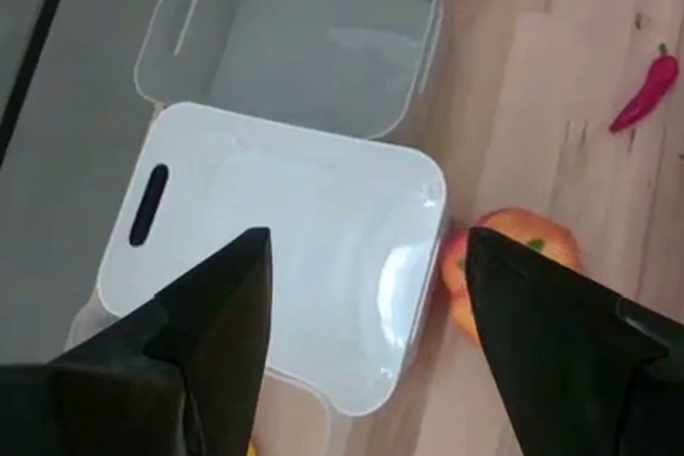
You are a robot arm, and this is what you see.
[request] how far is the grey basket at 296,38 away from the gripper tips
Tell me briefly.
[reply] 0.343 m away.
